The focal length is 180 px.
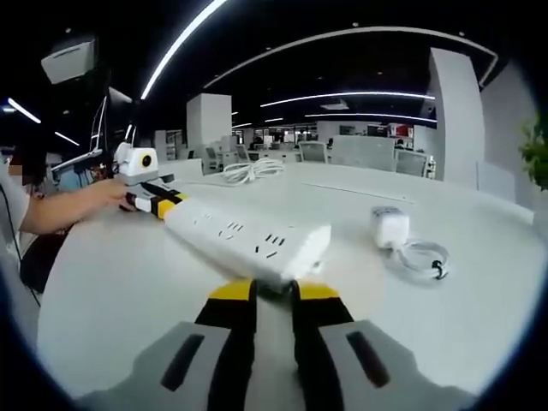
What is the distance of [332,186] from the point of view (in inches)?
17.94

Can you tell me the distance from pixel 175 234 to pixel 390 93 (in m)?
4.937

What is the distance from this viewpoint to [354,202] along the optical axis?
1.051ft

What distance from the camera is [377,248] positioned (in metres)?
0.167

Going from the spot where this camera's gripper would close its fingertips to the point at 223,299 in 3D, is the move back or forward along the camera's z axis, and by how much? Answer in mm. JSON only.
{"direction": "back", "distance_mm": 44}

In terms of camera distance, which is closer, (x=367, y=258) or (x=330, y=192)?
(x=367, y=258)

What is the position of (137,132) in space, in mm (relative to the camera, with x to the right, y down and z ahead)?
(-1205, -644, 1175)

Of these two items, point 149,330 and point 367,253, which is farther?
point 367,253

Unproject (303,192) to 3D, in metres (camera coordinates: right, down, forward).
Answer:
(0.067, -0.028, 0.400)

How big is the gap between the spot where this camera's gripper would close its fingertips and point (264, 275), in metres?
0.020

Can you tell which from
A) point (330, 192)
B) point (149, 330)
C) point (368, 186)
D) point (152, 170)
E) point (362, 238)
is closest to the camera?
point (149, 330)

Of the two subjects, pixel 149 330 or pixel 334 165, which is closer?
pixel 149 330

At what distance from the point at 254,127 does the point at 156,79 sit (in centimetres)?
326.4

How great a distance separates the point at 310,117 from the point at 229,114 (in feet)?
7.486

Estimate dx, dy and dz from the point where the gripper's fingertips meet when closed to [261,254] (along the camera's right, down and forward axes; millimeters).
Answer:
(-20, -19, 2)

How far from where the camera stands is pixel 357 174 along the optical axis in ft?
2.145

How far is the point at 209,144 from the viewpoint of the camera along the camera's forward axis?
389.1 centimetres

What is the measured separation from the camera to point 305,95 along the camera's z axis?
161.83 inches

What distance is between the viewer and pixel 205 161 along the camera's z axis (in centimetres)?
391.2

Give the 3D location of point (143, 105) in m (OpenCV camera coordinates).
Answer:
(-3.811, -2.909, 3.690)

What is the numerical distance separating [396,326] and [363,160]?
122.7cm

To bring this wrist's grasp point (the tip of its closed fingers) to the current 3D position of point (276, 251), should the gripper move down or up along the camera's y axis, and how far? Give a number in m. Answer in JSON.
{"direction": "up", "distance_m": 0.021}

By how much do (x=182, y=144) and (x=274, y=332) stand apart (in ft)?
19.691

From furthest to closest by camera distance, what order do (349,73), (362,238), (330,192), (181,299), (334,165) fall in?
(349,73) → (334,165) → (330,192) → (362,238) → (181,299)

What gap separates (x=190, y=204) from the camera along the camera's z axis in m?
0.234

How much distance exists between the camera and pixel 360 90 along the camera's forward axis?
3.396m

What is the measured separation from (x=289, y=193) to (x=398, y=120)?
506.6 cm
